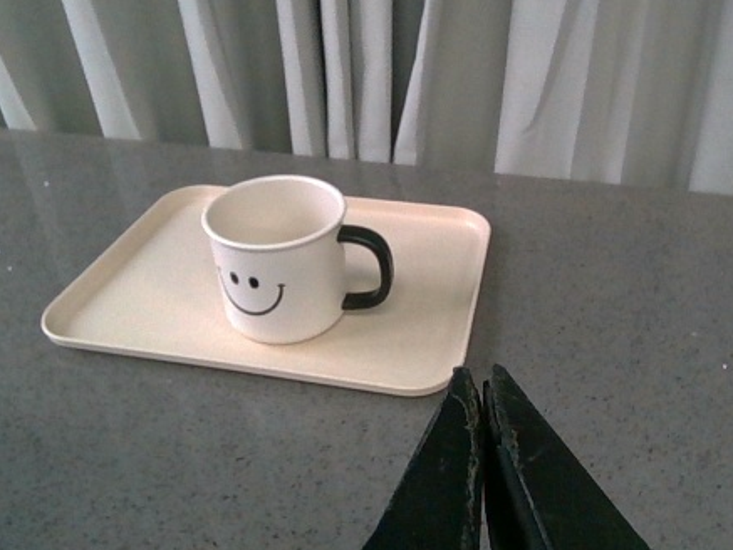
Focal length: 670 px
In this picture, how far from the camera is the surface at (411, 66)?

64.0 cm

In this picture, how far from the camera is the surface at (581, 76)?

57.1 cm

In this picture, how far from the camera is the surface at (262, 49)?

69.9 cm

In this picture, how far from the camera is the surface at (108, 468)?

40.0 cm

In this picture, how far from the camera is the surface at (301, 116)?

70.1 cm

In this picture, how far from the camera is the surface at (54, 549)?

36.0 cm

